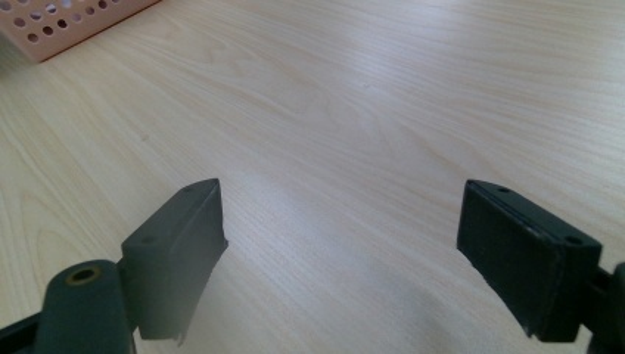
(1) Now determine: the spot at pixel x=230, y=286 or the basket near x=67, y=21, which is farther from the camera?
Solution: The basket near x=67, y=21
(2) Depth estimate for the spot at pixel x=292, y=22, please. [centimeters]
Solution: About 30.0 cm
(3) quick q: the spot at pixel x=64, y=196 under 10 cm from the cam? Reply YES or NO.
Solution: NO
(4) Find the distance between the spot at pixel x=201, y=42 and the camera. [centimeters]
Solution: About 30.4 cm
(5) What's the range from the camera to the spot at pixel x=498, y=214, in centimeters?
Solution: About 8.0 cm
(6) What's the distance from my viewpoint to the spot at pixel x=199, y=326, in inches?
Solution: About 5.6 in
